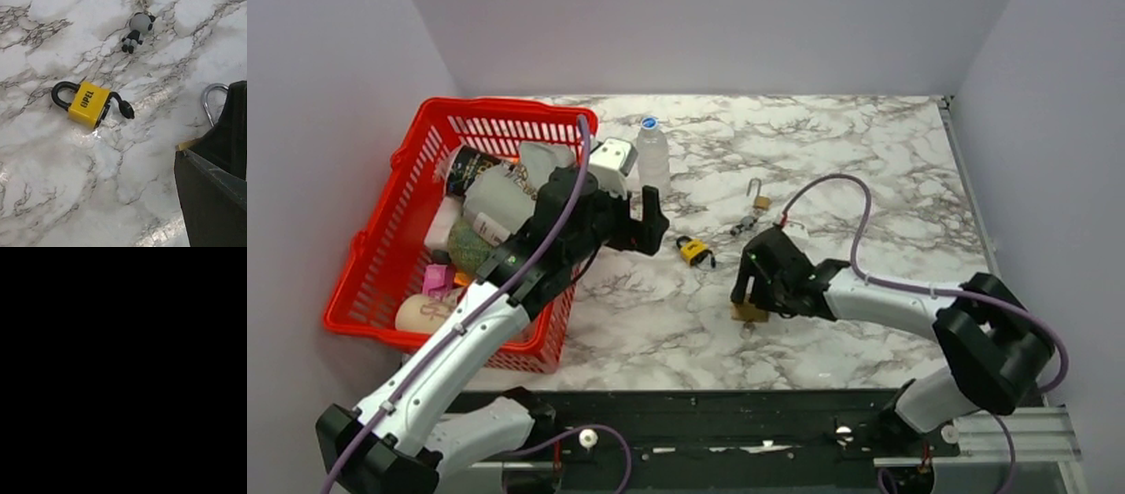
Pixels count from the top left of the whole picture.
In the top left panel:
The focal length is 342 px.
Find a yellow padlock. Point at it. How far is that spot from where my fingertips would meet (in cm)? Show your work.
Where the fingertips would meet: at (77, 156), depth ≈ 14.9 cm
Yellow padlock: at (89, 103), depth ≈ 38.0 cm
Ahead = object depth − fingertip depth = 38.0 − 14.9 = 23.1 cm
Right of the fingertips ≈ 0.4 cm
Down from the fingertips ≈ -3.0 cm
Straight-line distance = √(ahead² + right² + down²) = √(23.1² + 0.4² + (-3.0)²) = 23.3 cm
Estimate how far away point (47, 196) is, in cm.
37.5
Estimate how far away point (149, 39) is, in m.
0.45
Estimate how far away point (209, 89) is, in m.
0.44
